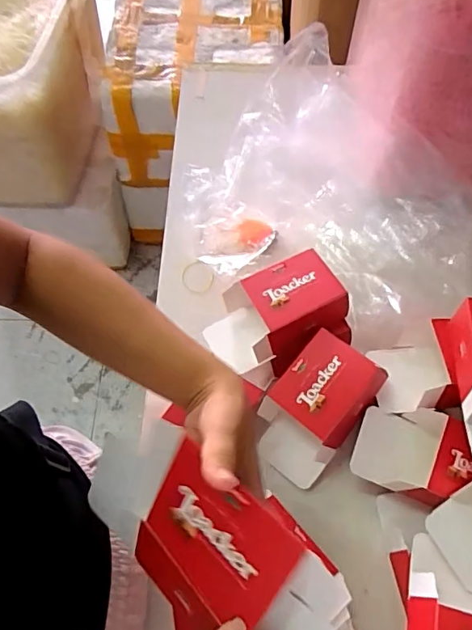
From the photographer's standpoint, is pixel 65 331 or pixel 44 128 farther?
pixel 44 128

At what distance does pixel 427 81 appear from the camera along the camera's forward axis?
594 mm

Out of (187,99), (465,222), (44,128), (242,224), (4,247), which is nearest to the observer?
(4,247)

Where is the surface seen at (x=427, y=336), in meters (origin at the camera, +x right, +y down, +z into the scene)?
(0.234, 0.029, 0.617)

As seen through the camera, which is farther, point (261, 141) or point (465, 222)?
point (261, 141)

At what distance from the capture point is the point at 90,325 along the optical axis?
1.204ft

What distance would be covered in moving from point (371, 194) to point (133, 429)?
899mm

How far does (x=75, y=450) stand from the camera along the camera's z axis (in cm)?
45.4

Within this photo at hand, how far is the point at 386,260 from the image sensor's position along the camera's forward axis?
2.229 feet

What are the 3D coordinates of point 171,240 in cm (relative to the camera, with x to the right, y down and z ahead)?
(-10.0, -11.2, 75.2)

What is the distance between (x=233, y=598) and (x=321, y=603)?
4.9 cm

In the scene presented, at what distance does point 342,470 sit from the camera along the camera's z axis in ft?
1.904

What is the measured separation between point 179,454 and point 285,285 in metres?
0.318

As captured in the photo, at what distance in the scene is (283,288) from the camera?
574 mm

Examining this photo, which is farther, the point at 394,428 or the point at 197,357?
the point at 394,428

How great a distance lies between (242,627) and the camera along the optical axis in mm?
270

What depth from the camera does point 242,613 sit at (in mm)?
270

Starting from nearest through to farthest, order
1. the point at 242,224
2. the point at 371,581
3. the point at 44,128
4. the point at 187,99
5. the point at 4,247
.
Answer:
the point at 4,247, the point at 371,581, the point at 242,224, the point at 187,99, the point at 44,128

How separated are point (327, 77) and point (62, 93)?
0.754 meters

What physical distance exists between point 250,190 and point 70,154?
72.3cm

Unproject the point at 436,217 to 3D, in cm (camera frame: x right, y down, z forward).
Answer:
(25.9, -12.5, 66.0)

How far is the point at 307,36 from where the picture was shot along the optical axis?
640 millimetres

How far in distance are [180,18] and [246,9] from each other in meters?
0.161
